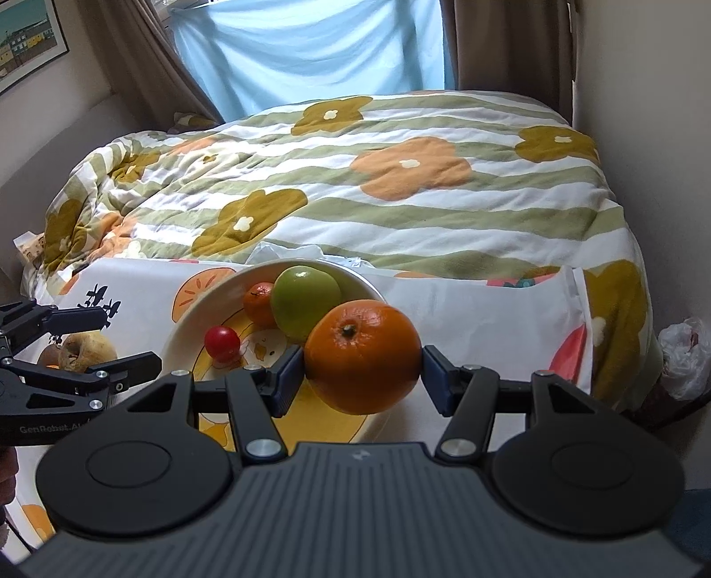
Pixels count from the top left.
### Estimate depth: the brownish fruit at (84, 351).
23.4 centimeters

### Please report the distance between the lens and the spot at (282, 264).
28.8 centimeters

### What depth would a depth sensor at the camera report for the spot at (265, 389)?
9.9 centimeters

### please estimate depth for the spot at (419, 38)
114.0 centimeters

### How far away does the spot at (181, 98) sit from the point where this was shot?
142.1 centimeters

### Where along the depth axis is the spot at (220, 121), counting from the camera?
155.3 centimeters

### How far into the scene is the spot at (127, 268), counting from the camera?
40.5 centimeters

